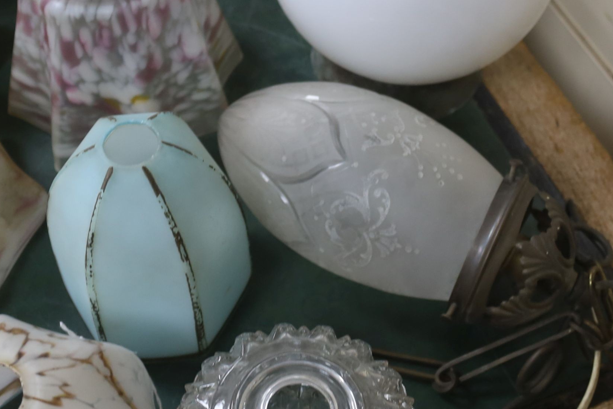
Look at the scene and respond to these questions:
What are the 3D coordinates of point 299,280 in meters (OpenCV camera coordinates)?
(0.00, 0.04, 0.46)

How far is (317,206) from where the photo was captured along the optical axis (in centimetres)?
40

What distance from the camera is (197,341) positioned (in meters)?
0.41

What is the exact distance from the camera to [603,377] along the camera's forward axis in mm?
435

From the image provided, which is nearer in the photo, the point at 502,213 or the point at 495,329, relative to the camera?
the point at 502,213

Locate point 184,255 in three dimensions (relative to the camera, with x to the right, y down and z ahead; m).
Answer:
(-0.05, 0.02, 0.37)

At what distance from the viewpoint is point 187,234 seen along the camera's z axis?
0.37 m

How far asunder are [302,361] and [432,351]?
0.12 m

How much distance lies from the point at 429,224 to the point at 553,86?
0.18 meters

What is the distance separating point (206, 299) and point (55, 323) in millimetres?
92

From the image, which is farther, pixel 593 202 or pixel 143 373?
pixel 593 202

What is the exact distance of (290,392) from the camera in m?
0.38

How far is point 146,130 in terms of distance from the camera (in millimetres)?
370

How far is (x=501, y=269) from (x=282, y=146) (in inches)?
4.6

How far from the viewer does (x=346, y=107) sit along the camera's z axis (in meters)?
0.41

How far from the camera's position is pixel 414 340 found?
1.44 feet

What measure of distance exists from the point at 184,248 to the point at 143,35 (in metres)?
0.12

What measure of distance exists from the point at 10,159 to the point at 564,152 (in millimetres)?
315

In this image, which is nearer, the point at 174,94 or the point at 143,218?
the point at 143,218

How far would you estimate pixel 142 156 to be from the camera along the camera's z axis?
359 mm

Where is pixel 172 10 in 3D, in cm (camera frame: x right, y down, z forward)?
(-7, -10, 42)
